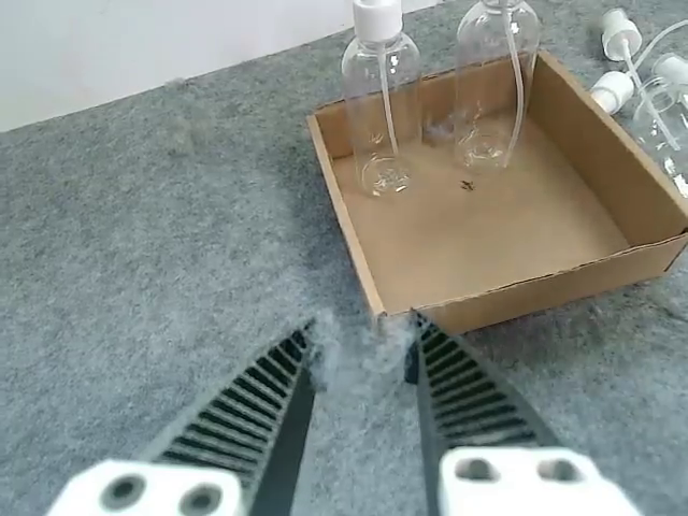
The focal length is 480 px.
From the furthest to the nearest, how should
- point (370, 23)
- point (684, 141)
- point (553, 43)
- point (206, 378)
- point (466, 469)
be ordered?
point (553, 43), point (684, 141), point (206, 378), point (370, 23), point (466, 469)

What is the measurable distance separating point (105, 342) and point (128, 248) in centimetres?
6.6

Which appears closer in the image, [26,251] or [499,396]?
[499,396]

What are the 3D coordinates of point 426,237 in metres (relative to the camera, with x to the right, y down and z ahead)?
(0.048, -0.011, 0.280)

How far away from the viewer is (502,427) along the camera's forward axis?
8.9 cm

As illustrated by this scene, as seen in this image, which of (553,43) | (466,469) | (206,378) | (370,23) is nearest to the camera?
(466,469)

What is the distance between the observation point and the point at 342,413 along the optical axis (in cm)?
22.9

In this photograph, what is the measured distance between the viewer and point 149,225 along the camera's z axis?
32.0 cm

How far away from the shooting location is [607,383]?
0.721 feet

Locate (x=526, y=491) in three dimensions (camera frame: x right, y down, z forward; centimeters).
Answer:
(2.7, 3.5, 7.3)

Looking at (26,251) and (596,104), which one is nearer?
(596,104)

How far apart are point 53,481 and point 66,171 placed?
0.229 meters

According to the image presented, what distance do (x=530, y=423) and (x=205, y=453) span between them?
59mm

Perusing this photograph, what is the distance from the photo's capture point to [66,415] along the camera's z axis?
0.248 metres

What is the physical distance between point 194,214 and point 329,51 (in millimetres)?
189

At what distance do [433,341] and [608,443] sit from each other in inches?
5.42

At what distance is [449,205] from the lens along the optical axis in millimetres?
291

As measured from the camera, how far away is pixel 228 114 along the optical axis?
377 millimetres

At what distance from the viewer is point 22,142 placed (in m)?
0.396

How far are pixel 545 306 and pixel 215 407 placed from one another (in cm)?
19.1

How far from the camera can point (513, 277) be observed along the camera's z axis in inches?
10.07

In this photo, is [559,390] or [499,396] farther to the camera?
[559,390]

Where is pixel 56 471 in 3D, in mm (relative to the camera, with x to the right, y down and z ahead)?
(-137, 103, 232)
